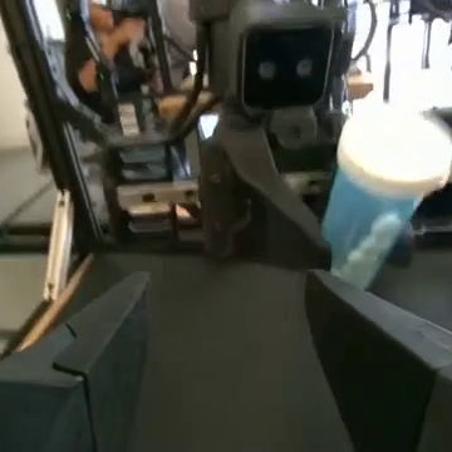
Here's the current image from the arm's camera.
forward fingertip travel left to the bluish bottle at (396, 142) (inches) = 0.5
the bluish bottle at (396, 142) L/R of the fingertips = right
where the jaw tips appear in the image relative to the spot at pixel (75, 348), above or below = above
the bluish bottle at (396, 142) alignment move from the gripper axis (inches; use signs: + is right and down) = [1.6, -1.5]
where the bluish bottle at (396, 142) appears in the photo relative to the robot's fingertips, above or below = above
